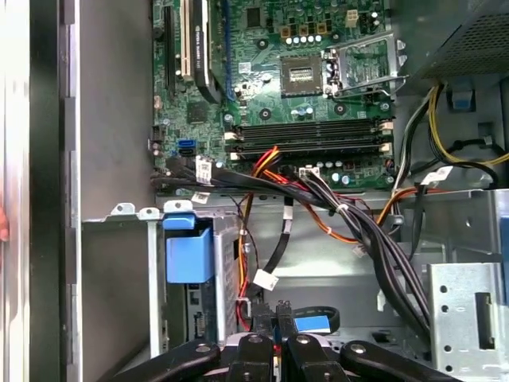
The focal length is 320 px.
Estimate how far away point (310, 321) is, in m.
0.154
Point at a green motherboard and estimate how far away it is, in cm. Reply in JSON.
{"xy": [280, 76], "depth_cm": 32.1}
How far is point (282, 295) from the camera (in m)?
0.326
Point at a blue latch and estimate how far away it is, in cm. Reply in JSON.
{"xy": [189, 254], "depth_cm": 18.1}
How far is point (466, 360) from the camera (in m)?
0.158
